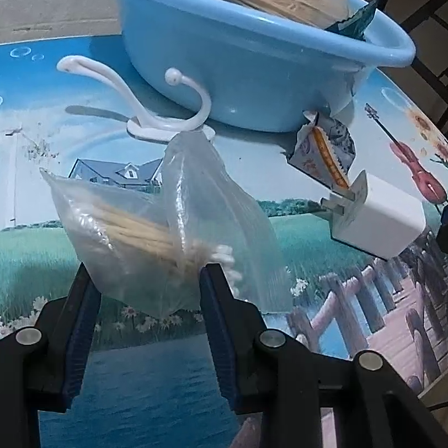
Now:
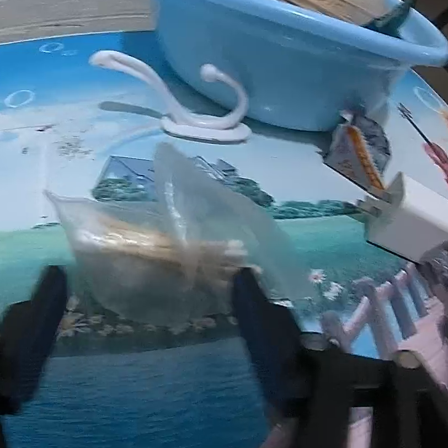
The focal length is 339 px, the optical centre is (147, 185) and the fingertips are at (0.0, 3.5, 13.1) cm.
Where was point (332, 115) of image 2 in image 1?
[296, 116]
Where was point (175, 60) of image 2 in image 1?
[140, 65]
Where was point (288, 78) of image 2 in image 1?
[252, 80]
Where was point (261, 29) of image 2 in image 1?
[225, 33]
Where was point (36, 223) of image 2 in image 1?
[5, 226]
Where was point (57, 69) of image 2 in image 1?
[25, 74]
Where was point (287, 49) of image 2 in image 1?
[251, 52]
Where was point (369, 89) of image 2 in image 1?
[334, 90]
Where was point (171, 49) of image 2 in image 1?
[136, 53]
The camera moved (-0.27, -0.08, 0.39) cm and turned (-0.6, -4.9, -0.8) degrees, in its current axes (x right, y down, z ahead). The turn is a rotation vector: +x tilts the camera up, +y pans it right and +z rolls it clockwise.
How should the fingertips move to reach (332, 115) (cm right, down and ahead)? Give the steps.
Same point in image 1: (296, 116)
Lens distortion: too large to triangulate
Depth by eye: about 18.1 cm
Right of the camera: about 11.2 cm
Down from the camera: about -4.2 cm
From the fingertips = (right, down, depth) - fingertips = (11.2, -4.2, 18.1) - (0.0, 3.5, 13.1) = (11.2, -7.7, 5.0) cm
Between the fingers? no
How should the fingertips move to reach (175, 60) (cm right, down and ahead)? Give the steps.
Same point in image 1: (140, 65)
Lens distortion: small
Without the rotation = (140, 65) rotated by (0.6, 4.9, 0.8) degrees = (171, 61)
Disparity in x = 171 - 175 = -4 px, too small to triangulate
Depth by eye: about 21.7 cm
Right of the camera: about 1.9 cm
Down from the camera: about -8.4 cm
From the fingertips = (right, down, depth) - fingertips = (1.9, -8.4, 21.7) - (0.0, 3.5, 13.1) = (1.9, -11.9, 8.6) cm
Between the fingers? no
